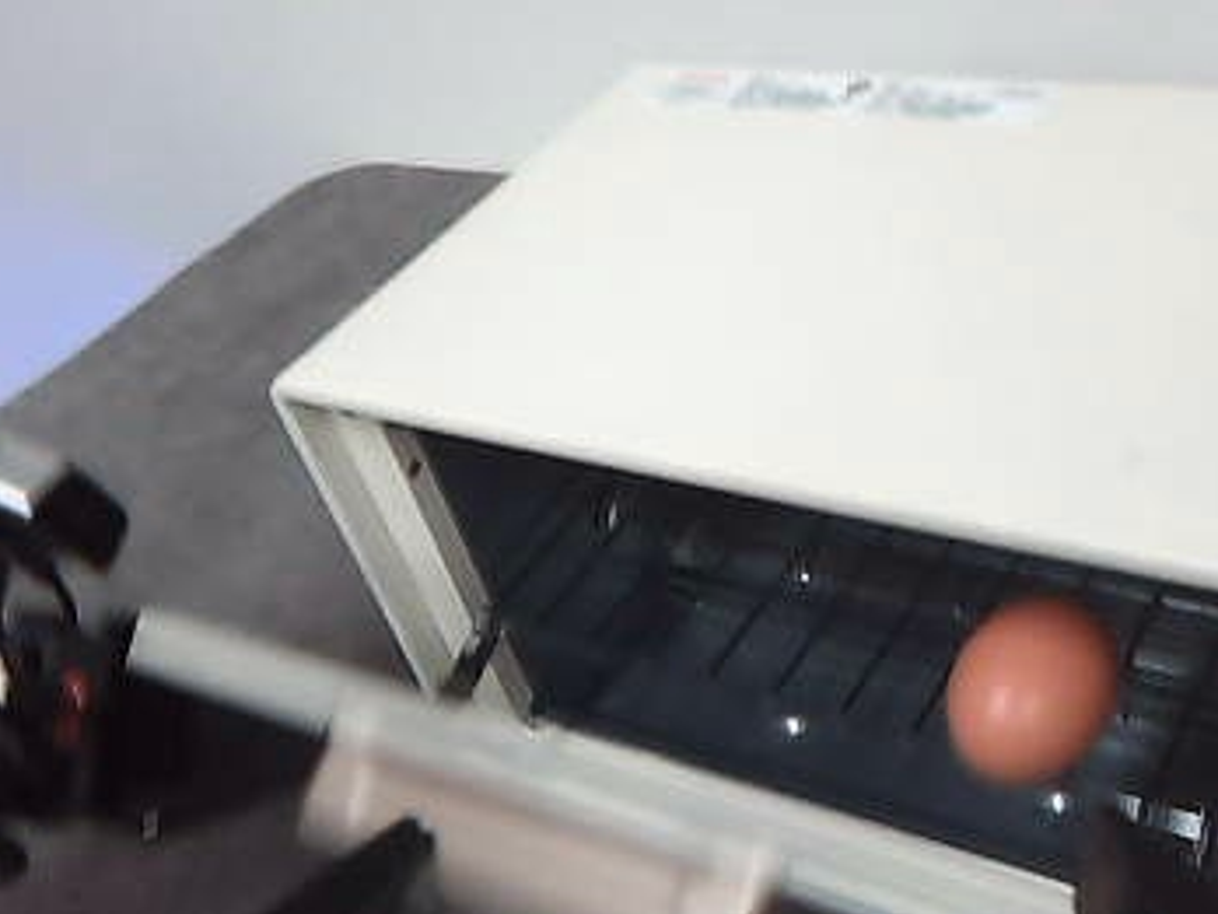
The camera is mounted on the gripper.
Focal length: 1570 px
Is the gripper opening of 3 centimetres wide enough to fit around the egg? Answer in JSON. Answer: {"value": false}
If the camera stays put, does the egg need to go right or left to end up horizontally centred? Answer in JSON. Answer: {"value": "left"}
